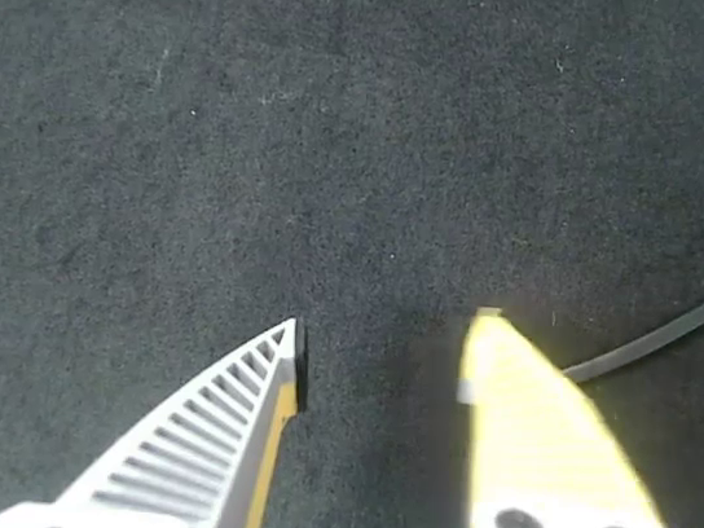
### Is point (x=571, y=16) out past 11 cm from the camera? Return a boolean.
True

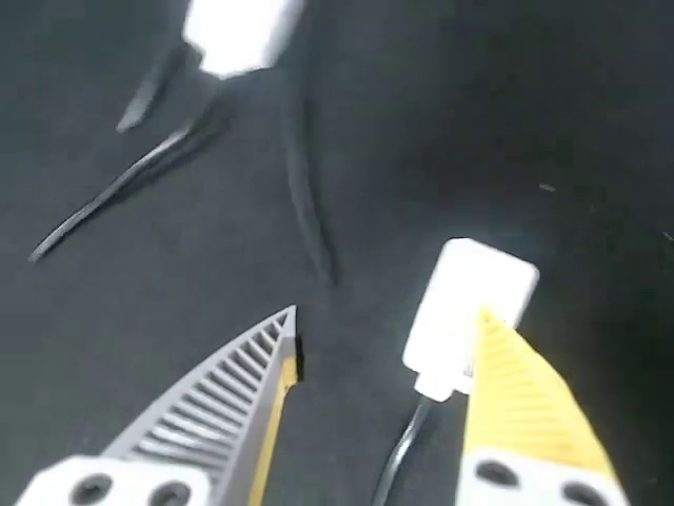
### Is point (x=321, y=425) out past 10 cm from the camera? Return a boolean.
True

